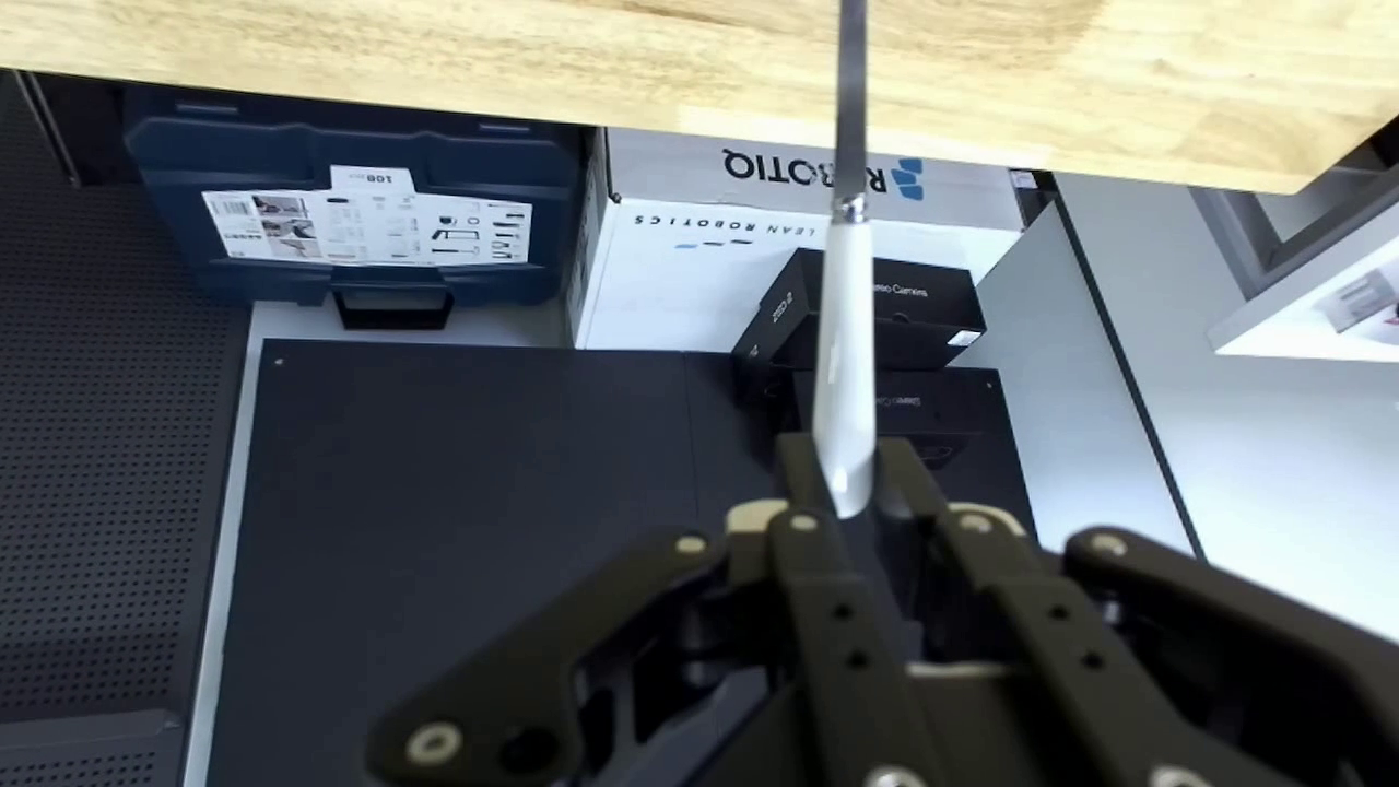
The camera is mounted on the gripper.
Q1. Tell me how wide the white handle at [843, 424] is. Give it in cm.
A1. roughly 1.1 centimetres

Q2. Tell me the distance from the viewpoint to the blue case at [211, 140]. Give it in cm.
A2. About 66.5 centimetres.

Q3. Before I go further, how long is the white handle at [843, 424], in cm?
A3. Roughly 5.9 centimetres at its longest.

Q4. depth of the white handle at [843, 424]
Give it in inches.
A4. Depth: 6.3 inches.

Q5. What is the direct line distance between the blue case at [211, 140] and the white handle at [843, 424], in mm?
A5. roughly 702 millimetres

